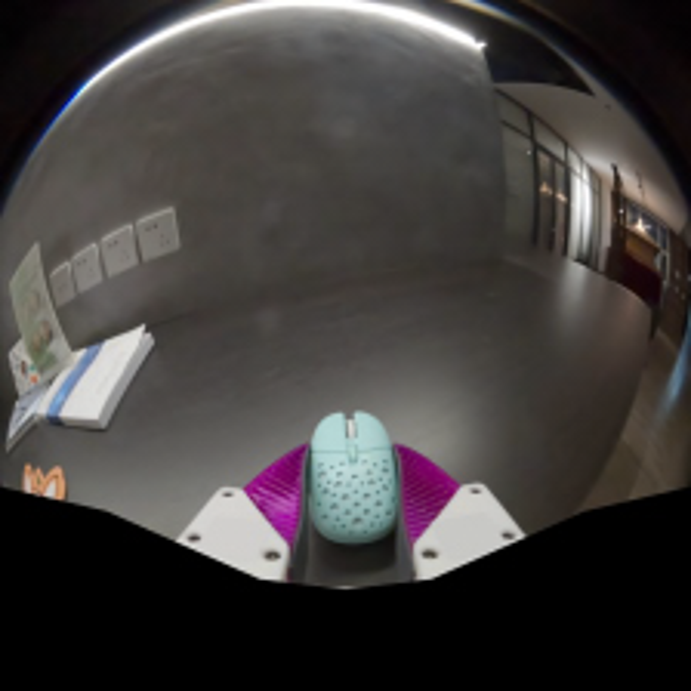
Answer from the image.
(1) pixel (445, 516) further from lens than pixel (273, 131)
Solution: No.
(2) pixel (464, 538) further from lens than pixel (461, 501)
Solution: No.
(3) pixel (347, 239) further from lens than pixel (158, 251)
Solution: Yes.
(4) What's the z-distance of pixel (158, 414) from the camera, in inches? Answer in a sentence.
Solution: I'd say 10.5 inches.
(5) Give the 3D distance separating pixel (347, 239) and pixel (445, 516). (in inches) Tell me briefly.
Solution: Looks like 22.4 inches.
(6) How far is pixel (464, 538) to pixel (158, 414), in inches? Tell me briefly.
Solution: About 13.3 inches, straight-line.
